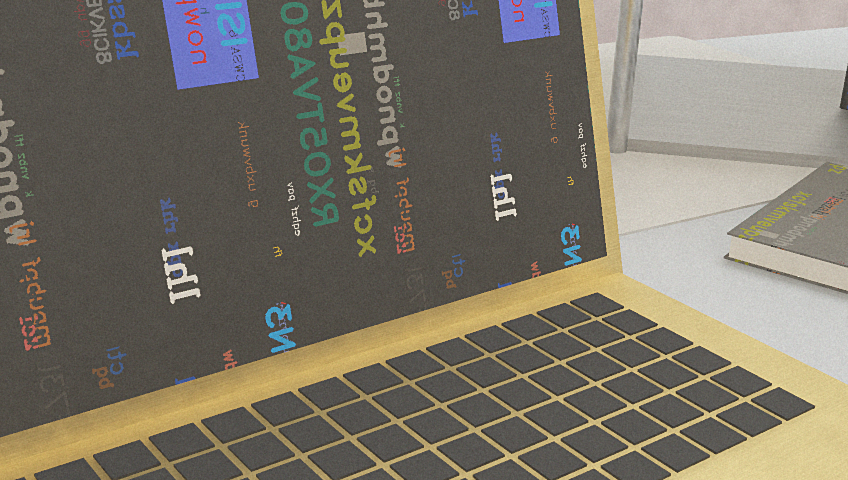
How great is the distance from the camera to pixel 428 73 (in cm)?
44.7

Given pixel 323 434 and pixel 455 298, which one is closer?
pixel 323 434

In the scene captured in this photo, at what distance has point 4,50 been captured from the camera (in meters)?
0.354

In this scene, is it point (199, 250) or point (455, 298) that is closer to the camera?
point (199, 250)

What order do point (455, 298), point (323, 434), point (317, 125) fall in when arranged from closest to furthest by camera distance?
point (323, 434) < point (317, 125) < point (455, 298)

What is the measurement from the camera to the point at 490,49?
464mm

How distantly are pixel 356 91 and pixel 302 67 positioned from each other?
0.024 meters

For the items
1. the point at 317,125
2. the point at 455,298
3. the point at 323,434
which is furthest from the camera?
the point at 455,298

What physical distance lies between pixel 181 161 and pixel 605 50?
624 mm

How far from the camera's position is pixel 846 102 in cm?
78.2

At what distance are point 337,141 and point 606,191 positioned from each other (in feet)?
0.462

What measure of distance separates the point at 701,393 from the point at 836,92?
482 mm

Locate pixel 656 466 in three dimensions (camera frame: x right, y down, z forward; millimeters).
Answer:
(76, 74, 372)

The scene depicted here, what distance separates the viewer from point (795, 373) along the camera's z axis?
17.12 inches

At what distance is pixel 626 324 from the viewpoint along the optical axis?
465 mm

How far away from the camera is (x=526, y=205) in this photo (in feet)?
1.576

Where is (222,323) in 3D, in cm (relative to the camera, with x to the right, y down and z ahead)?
(-7.1, 2.9, 40.2)

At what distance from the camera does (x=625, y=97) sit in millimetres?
690

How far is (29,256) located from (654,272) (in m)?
0.298

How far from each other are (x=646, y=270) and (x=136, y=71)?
0.272m

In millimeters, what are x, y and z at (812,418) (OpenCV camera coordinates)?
(137, 63, 405)

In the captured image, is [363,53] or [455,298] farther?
[455,298]

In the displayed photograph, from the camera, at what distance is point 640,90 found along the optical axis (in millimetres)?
811
